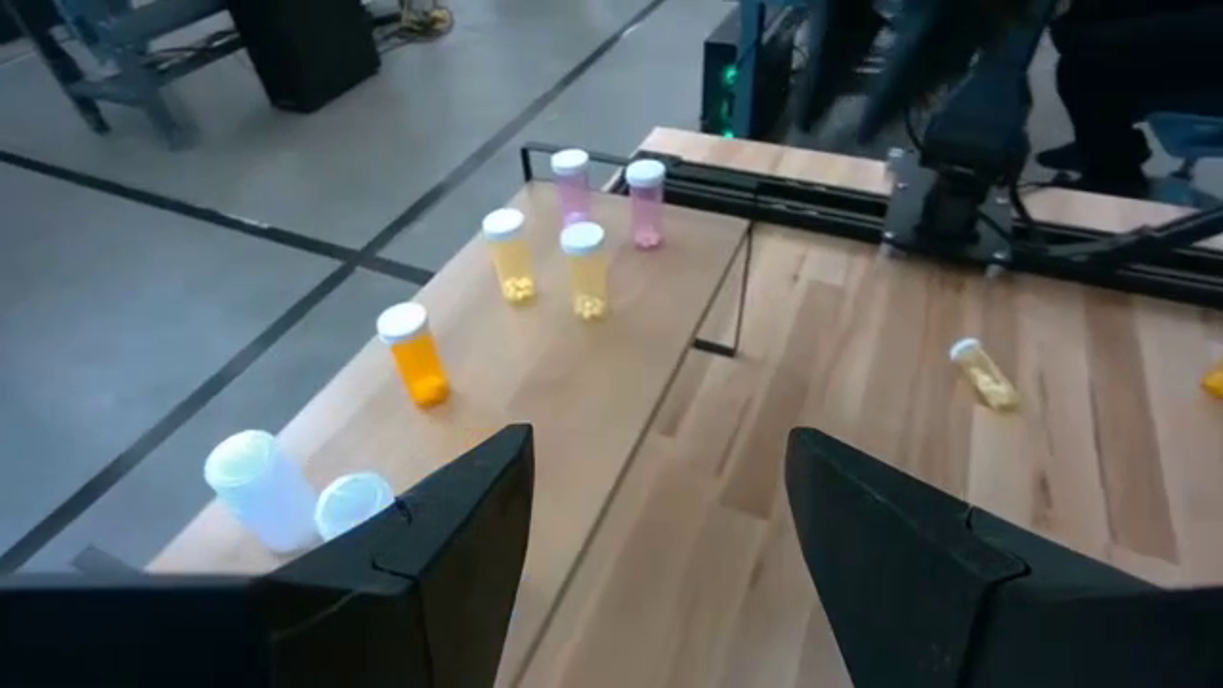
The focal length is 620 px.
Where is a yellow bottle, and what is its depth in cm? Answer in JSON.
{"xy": [406, 333], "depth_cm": 32.6}
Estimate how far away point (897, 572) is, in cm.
7.3
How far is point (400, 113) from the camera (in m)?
3.04
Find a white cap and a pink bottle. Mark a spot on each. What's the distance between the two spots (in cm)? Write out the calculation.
White cap: at (358, 494), depth ≈ 25.8 cm
Pink bottle: at (646, 171), depth ≈ 42.7 cm
Difference in the image plane ≈ 22.4 cm
Depth difference = 42.7 − 25.8 = 16.9 cm
Distance = √(difference in the image plane² + depth difference²) = √(22.4² + 16.9²) = 28.1 cm
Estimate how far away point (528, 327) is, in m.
0.41
